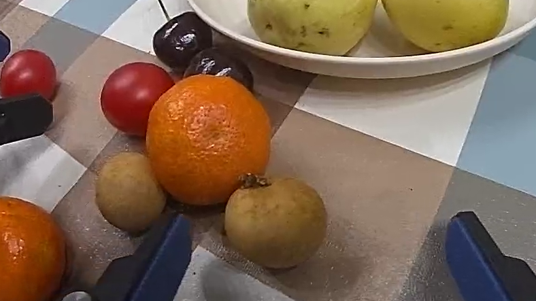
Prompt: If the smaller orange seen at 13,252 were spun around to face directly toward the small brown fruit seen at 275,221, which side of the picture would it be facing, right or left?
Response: right

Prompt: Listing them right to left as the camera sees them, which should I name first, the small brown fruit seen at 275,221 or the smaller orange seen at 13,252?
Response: the small brown fruit

